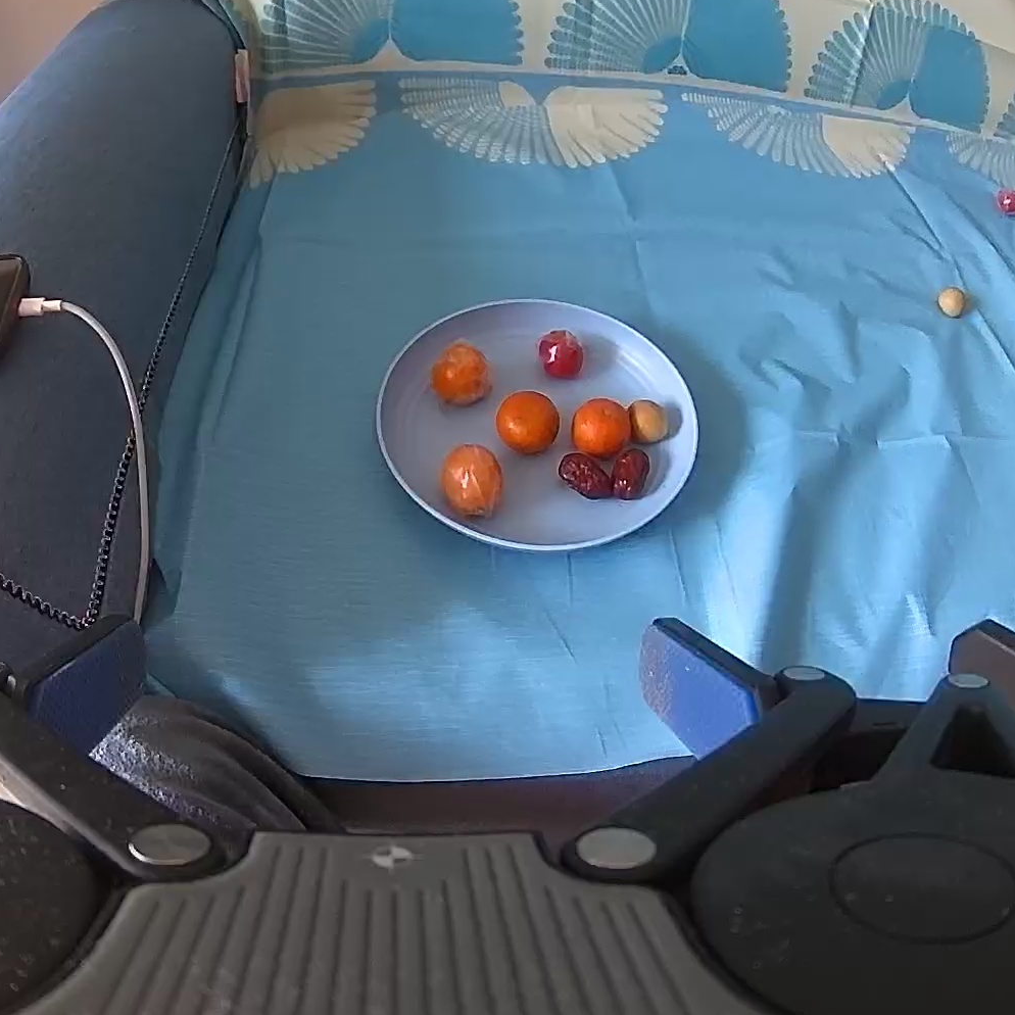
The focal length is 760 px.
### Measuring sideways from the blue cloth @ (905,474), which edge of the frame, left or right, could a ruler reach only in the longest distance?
left

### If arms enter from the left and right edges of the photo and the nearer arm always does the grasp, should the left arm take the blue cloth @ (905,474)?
no

